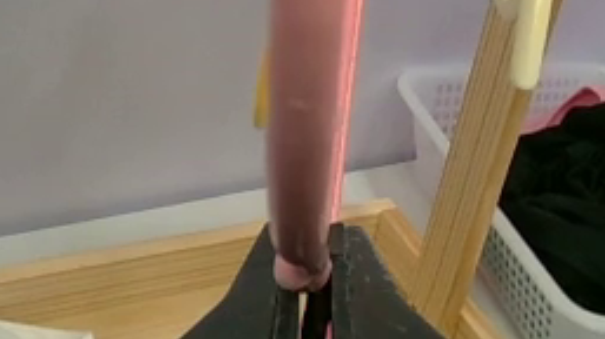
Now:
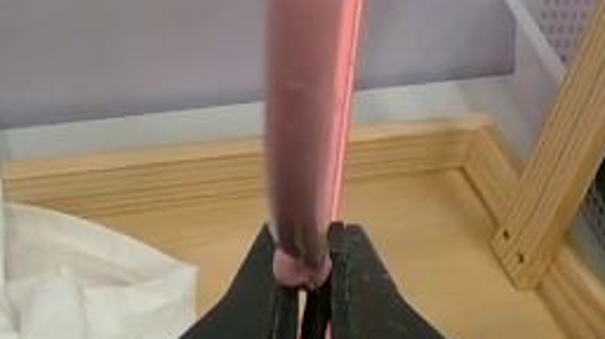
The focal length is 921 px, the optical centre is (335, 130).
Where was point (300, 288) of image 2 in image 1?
on the gripper
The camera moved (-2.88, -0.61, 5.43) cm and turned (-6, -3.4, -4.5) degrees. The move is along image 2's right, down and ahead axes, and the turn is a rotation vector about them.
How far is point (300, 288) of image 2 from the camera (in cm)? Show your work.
Match in image 1: it moves with the camera, so can't triangulate
Depth ≈ 11.3 cm
